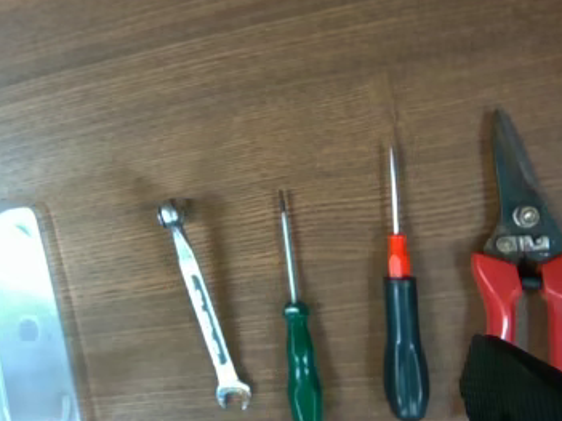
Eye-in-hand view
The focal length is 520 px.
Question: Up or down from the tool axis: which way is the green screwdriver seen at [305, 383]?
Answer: down

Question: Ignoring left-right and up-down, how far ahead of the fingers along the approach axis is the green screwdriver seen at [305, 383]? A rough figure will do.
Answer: 14 cm

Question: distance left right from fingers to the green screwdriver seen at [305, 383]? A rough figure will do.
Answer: right by 5 cm

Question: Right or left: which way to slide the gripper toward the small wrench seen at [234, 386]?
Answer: right

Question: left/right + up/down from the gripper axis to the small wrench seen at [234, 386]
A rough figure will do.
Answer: right by 1 cm, then down by 17 cm

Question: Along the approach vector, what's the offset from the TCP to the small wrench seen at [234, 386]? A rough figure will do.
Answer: 15 cm

